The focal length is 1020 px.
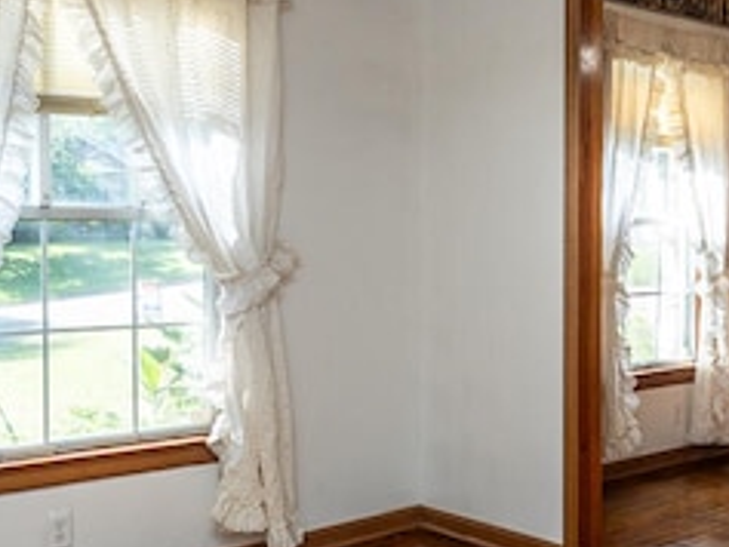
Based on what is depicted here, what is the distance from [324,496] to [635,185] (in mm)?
2502

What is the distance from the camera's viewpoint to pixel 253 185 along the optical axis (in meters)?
4.02

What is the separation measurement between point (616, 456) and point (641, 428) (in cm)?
43

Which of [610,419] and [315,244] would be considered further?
[610,419]

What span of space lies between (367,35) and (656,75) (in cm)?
199

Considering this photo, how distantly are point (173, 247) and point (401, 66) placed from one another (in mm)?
1434

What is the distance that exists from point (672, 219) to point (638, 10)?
124cm

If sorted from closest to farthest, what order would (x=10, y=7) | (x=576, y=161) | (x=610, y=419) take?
(x=10, y=7), (x=576, y=161), (x=610, y=419)

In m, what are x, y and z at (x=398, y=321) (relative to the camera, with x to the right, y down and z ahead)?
(0.15, 0.22, 4.66)

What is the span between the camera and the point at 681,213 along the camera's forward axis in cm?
609

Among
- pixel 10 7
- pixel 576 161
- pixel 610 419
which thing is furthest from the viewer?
pixel 610 419

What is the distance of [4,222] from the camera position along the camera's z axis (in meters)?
3.37

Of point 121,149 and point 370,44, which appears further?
point 370,44

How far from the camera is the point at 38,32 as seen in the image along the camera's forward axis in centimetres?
350

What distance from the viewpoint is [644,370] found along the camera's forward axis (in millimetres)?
5933

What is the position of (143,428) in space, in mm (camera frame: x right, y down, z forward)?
(-849, 597, 3851)

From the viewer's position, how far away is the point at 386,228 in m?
4.60

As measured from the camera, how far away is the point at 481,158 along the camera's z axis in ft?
14.8

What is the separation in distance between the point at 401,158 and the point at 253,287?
107 centimetres

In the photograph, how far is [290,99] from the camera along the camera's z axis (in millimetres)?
4245

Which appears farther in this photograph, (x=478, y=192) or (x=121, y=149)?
(x=478, y=192)

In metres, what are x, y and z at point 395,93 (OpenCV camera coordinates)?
(0.14, -0.80, 4.64)

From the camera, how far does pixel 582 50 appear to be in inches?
162
